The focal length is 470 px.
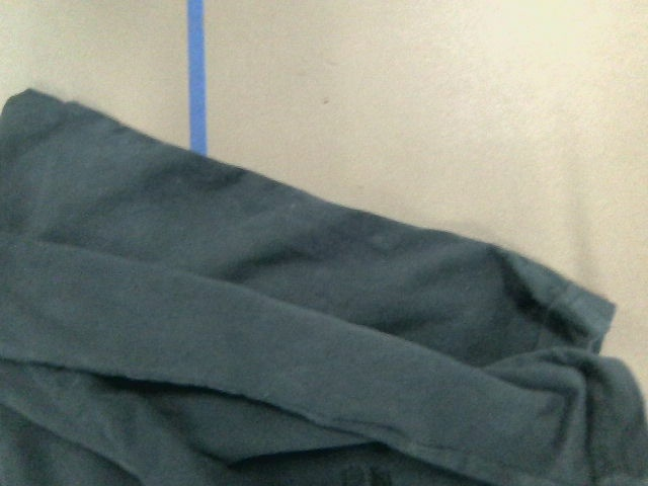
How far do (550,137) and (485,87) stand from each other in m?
0.041

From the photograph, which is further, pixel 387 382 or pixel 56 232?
pixel 56 232

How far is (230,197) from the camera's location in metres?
0.254

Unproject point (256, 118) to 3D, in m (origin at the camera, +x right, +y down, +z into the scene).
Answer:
(-0.038, -0.068, 0.260)

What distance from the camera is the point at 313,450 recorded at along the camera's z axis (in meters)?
0.224

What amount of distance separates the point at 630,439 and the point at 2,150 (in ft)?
1.174

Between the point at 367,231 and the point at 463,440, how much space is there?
0.339 feet

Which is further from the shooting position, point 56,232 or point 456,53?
point 56,232

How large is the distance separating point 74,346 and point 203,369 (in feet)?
0.212

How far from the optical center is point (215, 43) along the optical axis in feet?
0.877

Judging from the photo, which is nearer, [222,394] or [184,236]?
[222,394]

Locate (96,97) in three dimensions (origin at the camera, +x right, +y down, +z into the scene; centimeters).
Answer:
(-13.7, -8.6, 28.0)

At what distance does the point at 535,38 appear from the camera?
0.236 m

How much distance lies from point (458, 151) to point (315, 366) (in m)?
0.128

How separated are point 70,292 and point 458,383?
0.629 feet

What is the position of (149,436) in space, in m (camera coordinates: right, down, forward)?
(-0.083, 0.092, 0.221)

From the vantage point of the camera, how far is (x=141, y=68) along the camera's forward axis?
0.905 feet

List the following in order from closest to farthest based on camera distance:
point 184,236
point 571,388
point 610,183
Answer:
point 571,388 < point 610,183 < point 184,236

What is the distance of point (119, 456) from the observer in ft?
0.713

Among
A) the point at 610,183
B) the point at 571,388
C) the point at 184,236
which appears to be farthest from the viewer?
the point at 184,236

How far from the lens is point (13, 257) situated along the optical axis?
0.813 feet

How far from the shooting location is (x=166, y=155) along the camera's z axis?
10.22 inches

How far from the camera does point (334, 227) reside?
9.35 inches
